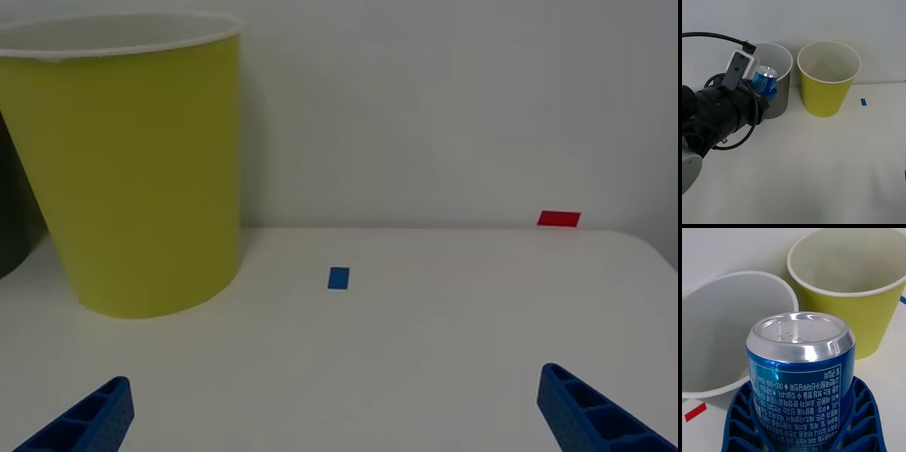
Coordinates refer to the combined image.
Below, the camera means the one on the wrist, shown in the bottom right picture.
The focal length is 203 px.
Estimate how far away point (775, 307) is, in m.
0.353
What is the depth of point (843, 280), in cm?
45.2
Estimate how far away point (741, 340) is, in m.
0.413
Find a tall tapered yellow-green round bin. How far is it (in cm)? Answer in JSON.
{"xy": [859, 295], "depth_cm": 26.8}
